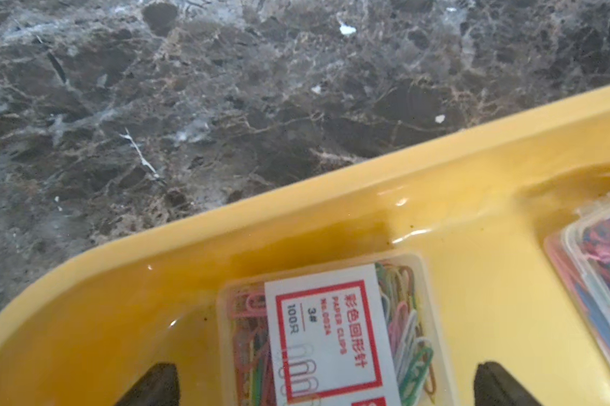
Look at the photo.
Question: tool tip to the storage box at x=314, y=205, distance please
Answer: 0.047 m

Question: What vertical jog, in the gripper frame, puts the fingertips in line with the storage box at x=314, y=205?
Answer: 0.046 m up

